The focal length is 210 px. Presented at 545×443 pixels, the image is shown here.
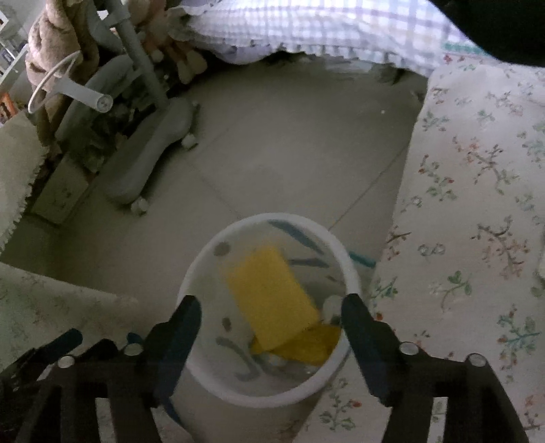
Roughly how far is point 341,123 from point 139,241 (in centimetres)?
81.4

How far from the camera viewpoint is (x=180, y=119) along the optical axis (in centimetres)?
87.1

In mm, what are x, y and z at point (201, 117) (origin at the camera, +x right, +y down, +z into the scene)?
(-352, -541, 1052)

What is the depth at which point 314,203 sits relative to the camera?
0.586 metres

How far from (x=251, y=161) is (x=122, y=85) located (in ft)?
1.932

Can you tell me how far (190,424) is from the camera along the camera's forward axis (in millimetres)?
432

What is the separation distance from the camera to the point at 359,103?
689mm

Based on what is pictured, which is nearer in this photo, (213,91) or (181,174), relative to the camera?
(181,174)

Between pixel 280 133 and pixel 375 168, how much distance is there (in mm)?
350

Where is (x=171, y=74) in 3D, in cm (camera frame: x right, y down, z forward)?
(-49.7, -75.4, 92.3)

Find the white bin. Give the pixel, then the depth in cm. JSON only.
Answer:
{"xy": [204, 259], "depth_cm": 25.8}

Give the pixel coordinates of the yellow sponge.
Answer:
(272,299)

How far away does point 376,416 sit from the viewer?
0.384ft

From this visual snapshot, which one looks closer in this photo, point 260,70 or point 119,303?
point 119,303

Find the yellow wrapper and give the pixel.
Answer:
(306, 344)

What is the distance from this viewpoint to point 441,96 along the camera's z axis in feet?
0.661

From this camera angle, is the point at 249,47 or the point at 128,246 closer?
the point at 249,47

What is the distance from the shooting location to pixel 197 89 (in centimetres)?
116.1

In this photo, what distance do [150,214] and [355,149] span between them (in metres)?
0.763

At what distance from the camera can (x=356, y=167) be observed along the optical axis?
584mm
